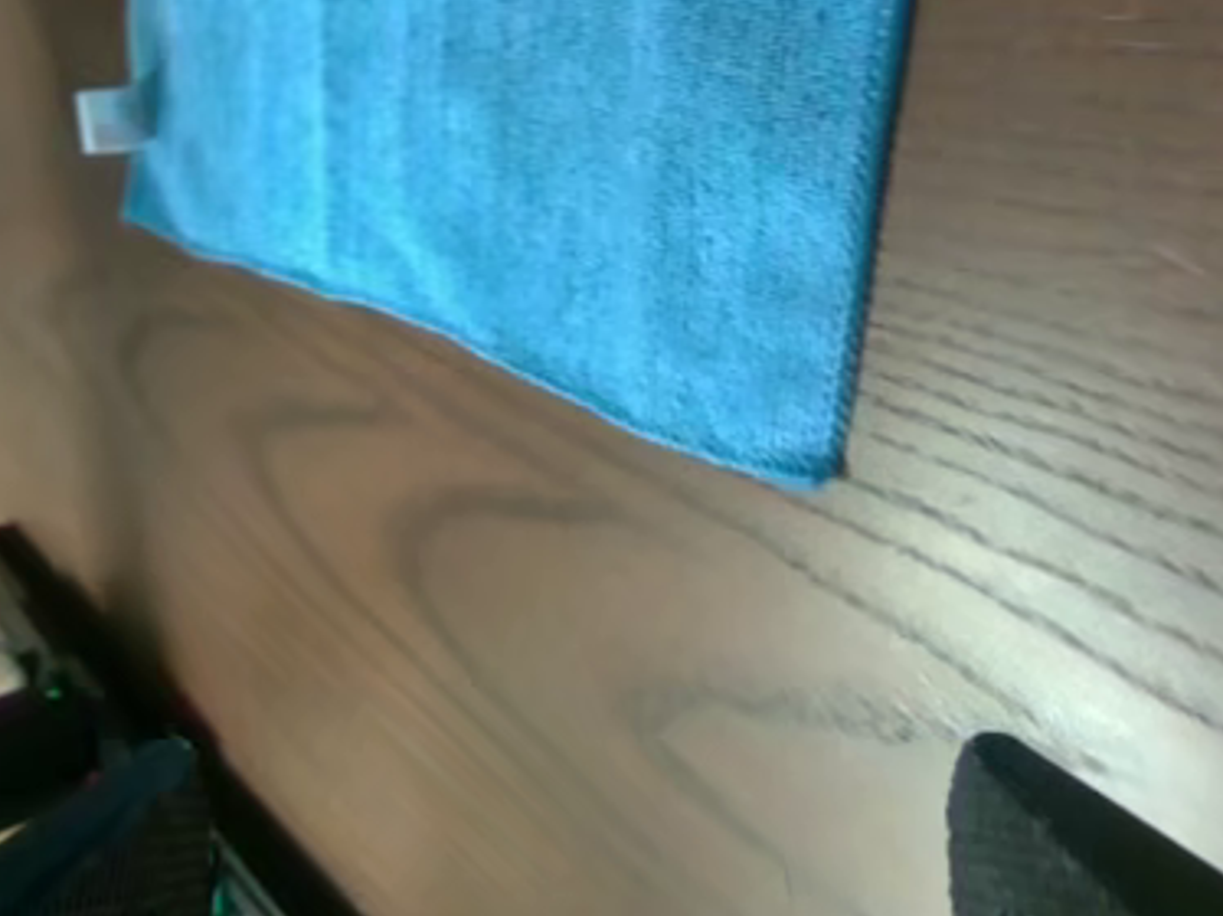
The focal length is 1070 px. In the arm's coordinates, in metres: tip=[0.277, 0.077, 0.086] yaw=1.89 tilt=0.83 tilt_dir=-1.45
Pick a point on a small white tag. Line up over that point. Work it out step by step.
Small white tag: pixel (112, 116)
Spot straight below the gripper: (1053, 538)
Offset right in the image ≈ -0.322 m
Offset up in the image ≈ 0.062 m
Image right, in the arm's axes = (cos(yaw), sin(yaw)) = (cos(1.89), sin(1.89)) = (-0.314, 0.949)
Image up, in the arm's axes = (-sin(yaw), cos(yaw)) = (-0.949, -0.314)
Move = offset right × image right + offset up × image up = -0.322 × (-0.314, 0.949) + 0.062 × (-0.949, -0.314) = (0.042, -0.325) m
Target = tip + move = (0.277, 0.077) + (0.042, -0.325) = (0.319, -0.248) m
Length of the move = √(0.042² + (-0.325)²) = 0.328 m
Already lined up (within 0.02 m)? 0.328 ≥ 0.02, so no
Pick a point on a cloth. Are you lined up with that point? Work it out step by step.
Cloth: pixel (521, 63)
Spot straight below the gripper: (1053, 538)
Offset right in the image ≈ -0.122 m
Offset up in the image ≈ 0.073 m
Image right, in the arm's axes = (cos(yaw), sin(yaw)) = (cos(1.89), sin(1.89)) = (-0.314, 0.949)
Image up, in the arm's axes = (-sin(yaw), cos(yaw)) = (-0.949, -0.314)
Move = offset right × image right + offset up × image up = -0.122 × (-0.314, 0.949) + 0.073 × (-0.949, -0.314) = (-0.031, -0.139) m
Target = tip + move = (0.277, 0.077) + (-0.031, -0.139) = (0.246, -0.062) m
Length of the move = √((-0.031)² + (-0.139)²) = 0.142 m
Lined up (within 0.02 m)? 0.142 ≥ 0.02, so no
